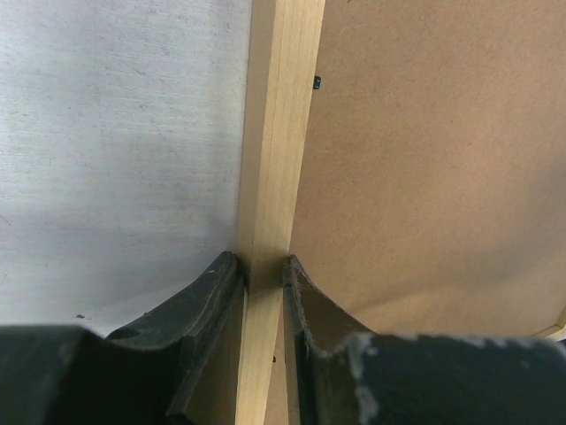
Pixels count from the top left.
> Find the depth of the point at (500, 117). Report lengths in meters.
0.181 m
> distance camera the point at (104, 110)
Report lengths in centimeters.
10.5 cm
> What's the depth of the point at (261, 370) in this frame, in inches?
6.8 in
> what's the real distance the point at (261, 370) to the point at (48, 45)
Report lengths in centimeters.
14.8 cm
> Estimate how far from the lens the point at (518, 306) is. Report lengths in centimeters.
29.9 cm
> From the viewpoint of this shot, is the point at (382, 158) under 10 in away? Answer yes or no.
Yes
